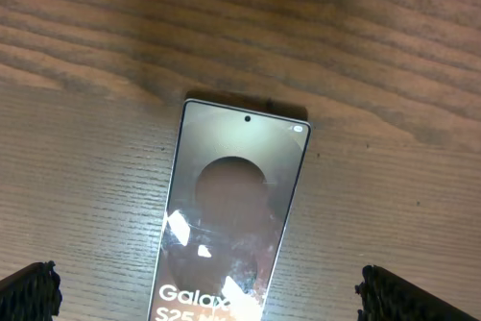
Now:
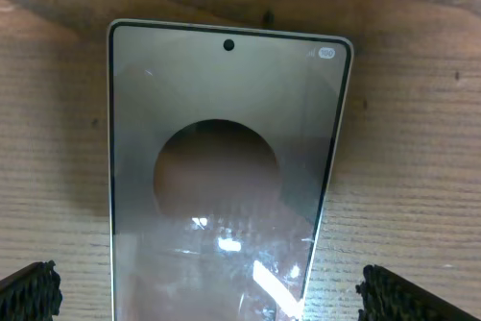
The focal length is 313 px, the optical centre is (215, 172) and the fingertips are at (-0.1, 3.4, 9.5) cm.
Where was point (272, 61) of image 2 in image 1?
[269, 130]
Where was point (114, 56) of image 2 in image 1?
[184, 117]
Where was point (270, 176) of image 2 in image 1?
[262, 190]
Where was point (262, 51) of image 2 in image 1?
[264, 124]
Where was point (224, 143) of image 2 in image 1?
[238, 169]
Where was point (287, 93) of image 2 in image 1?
[276, 147]
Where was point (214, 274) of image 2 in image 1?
[223, 246]
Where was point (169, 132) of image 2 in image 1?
[209, 160]
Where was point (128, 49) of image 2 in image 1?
[192, 114]
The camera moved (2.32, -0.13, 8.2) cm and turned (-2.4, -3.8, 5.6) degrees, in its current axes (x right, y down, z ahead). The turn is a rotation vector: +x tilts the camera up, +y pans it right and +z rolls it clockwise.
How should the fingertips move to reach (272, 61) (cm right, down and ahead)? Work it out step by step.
Match in image 1: (269, 130)
Lens distortion: small
Corrected for the turn = (269, 130) rotated by (2.4, 3.8, -5.6) degrees = (286, 110)
Disparity in y = 110 - 61 = 49 px
Pixels from centre = 110 - 172 = -62 px
Depth = (focal length * move down - pixels from centre * move ahead) / disparity = (313 * (-0.13) - (-62) * 8.2) / 49 = (-40.69 - (-508.4)) / 49 = 467.71 / 49 = 9.5 cm
Right of the camera = (x - centre x) * depth / focal length = (272 - 215) * 9.5 / 313 = 1.7 cm
Down from the camera = (y - centre y) * depth / focal length = (61 - 172) * 9.5 / 313 = -3.4 cm
From the fingertips = (right, down, depth) - fingertips = (1.7, -3.4, 9.5) - (-0.1, 3.4, 9.5) = (1.8, -6.8, 0.0) cm
Between the fingers? no
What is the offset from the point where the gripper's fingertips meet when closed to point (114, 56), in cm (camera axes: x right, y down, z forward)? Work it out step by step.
Match in image 1: (184, 117)
Lens distortion: small
Corrected for the turn = (184, 117) rotated by (2.4, 3.8, -5.6) degrees = (199, 106)
Disparity in x = 199 - 114 = 85 px
Pixels from centre = 199 - 215 = -16 px
Depth = (focal length * move right - pixels from centre * move ahead) / disparity = (313 * 2.32 - (-16) * 8.2) / 85 = (726.16 - (-131.2)) / 85 = 857.36 / 85 = 10.1 cm
Right of the camera = (x - centre x) * depth / focal length = (114 - 215) * 10.1 / 313 = -3.3 cm
Down from the camera = (y - centre y) * depth / focal length = (56 - 172) * 10.1 / 313 = -3.7 cm
From the fingertips = (right, down, depth) - fingertips = (-3.3, -3.7, 10.1) - (-0.1, 3.4, 9.5) = (-3.2, -7.1, 0.6) cm
Between the fingers? no
